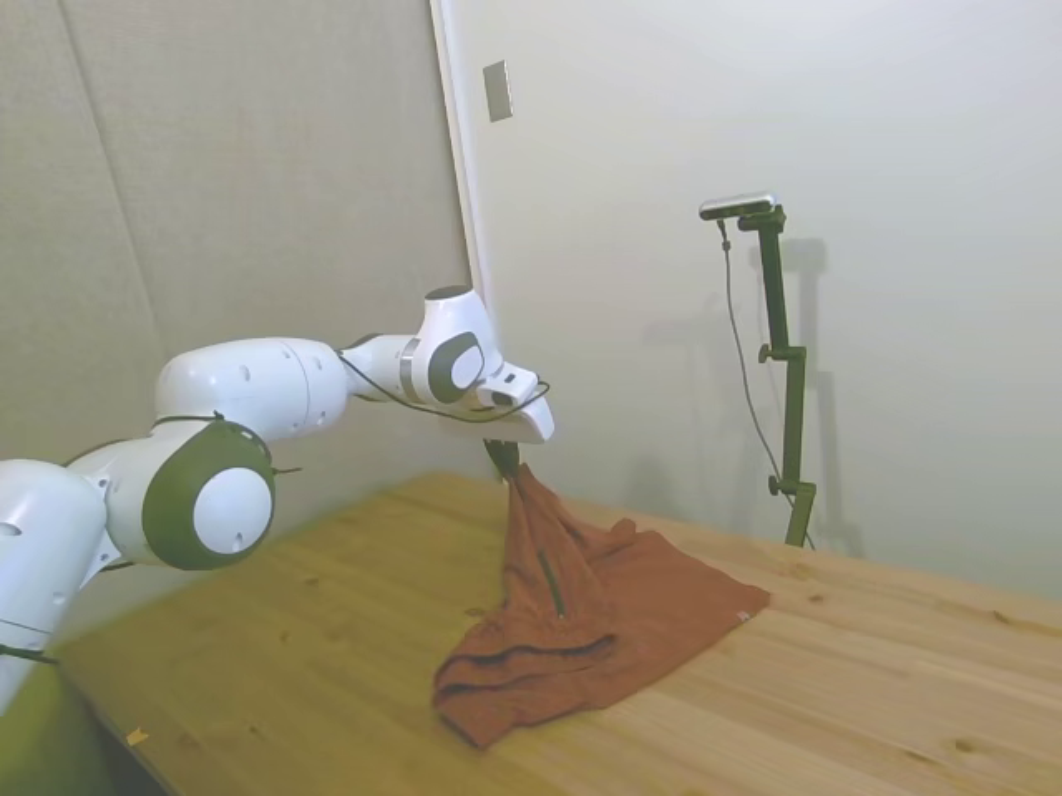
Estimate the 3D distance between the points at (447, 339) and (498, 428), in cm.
20.2
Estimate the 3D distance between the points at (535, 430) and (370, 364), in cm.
25.6
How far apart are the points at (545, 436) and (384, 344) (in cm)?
26.9
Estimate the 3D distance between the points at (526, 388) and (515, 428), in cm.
7.5
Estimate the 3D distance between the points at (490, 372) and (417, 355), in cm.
13.4
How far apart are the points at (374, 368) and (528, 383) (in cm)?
22.0
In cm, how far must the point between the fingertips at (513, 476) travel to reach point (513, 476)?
1.8
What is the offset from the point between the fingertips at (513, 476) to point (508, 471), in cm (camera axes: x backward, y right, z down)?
1.9, -0.8, -1.0
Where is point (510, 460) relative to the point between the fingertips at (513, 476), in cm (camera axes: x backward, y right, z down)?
3.9, -0.4, -3.1
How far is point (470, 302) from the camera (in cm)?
90.8
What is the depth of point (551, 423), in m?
0.99
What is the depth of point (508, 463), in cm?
106.4
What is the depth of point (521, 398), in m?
0.94
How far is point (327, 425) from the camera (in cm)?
69.1
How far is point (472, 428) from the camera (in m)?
1.04
